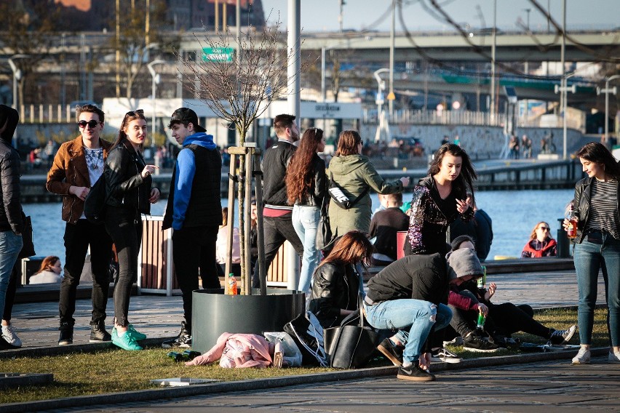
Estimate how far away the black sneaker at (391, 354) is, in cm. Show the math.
Opposite edges: (380, 342), (402, 363)
Physical span across the line of sight: about 23.3 cm
Span in pixels = sqrt((402 - 380)^2 + (363 - 342)^2) = 30 px
Focal length: about 2280 px
Distance from the camera = focal length * physical span / span in pixels = 2280 * 23.3 / 30 = 1770.8 cm
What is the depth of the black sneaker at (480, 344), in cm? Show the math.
Opposite edges: (463, 341), (501, 349)
Physical span across the line of sight: about 34.0 cm
Span in pixels = sqrt((501 - 463)^2 + (349 - 341)^2) = 39 px
Distance from the camera = focal length * physical span / span in pixels = 2280 * 34.0 / 39 = 1987.7 cm
